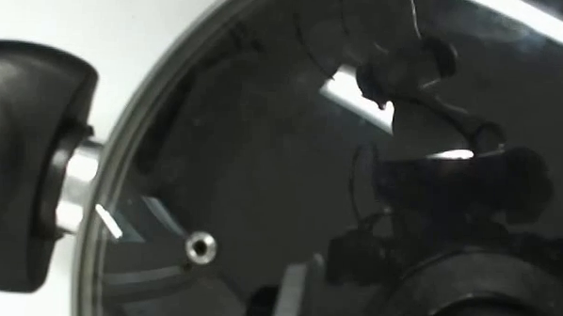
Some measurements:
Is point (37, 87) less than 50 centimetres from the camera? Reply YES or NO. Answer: YES
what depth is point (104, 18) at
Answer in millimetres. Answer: 333 millimetres
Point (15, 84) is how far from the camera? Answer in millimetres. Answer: 216 millimetres
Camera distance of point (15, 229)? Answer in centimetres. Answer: 22.0 centimetres
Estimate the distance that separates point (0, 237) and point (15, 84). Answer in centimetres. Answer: 4.6 centimetres
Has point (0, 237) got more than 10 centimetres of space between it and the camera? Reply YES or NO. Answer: YES
